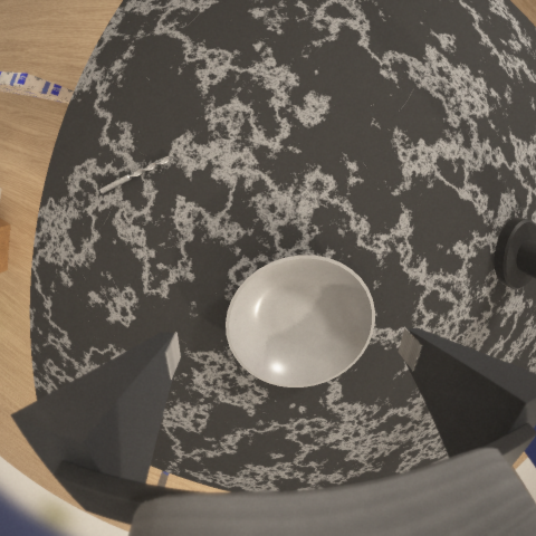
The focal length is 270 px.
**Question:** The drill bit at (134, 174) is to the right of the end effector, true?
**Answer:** no

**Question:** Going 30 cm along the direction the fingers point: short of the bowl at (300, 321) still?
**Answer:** no

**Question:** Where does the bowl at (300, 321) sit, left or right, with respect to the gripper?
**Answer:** Right!

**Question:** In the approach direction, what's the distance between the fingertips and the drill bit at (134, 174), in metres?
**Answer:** 0.143 m or so.

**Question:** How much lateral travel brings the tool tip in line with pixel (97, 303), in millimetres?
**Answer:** Around 199 mm left.

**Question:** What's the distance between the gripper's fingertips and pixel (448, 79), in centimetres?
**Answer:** 30.9 cm in a straight line.

